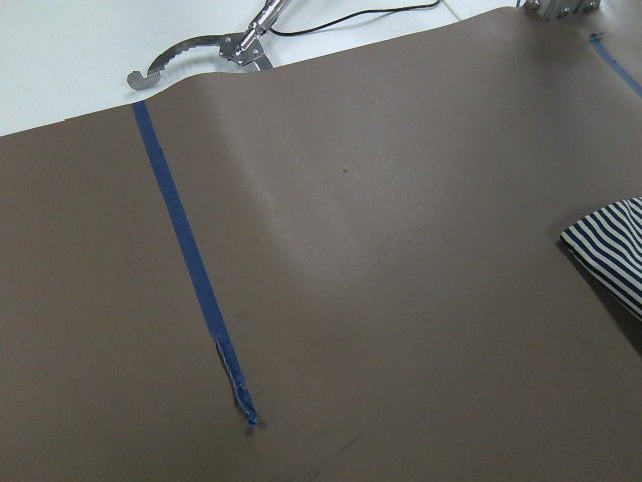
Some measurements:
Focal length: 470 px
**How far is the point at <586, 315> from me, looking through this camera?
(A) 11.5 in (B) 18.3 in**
A

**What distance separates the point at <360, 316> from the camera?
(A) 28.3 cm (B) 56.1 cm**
A

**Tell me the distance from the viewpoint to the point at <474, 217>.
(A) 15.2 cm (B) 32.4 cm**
B

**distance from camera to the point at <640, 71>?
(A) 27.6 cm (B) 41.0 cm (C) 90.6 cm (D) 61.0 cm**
B

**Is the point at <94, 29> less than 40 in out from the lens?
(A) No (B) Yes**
B

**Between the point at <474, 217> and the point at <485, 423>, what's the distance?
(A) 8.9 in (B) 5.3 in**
B

